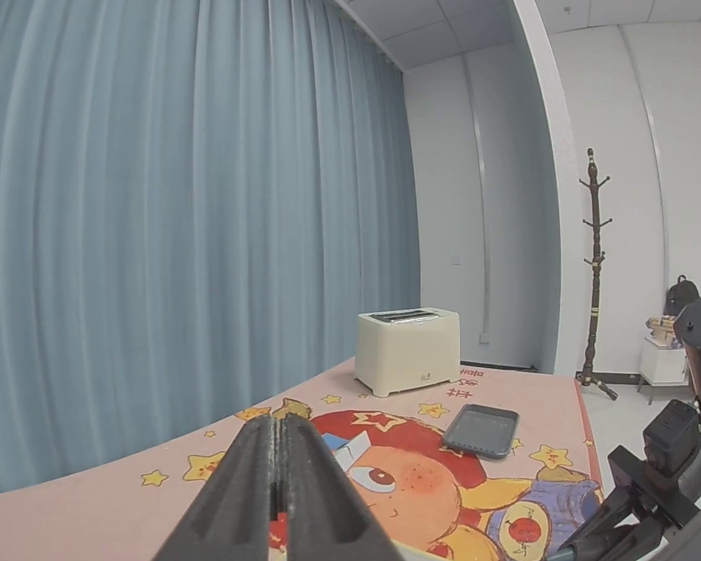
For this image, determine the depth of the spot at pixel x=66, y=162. 0.601 m
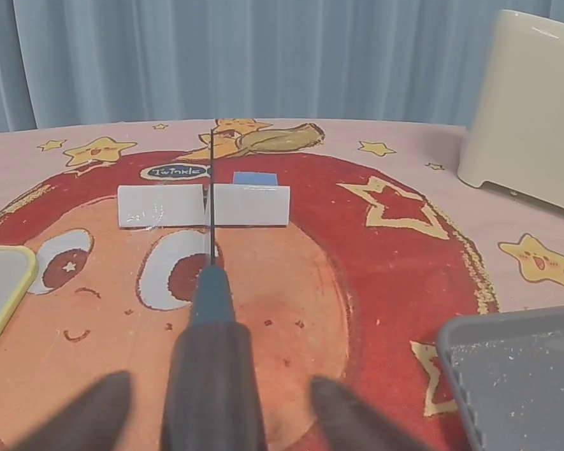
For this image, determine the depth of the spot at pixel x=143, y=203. 0.206 m
